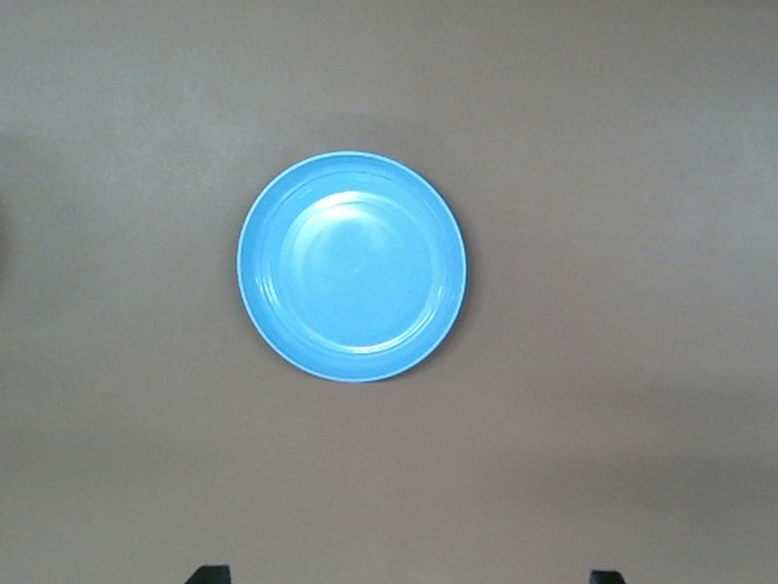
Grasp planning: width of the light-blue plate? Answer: ~7.8 in.
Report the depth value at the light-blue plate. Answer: ~21.2 in.
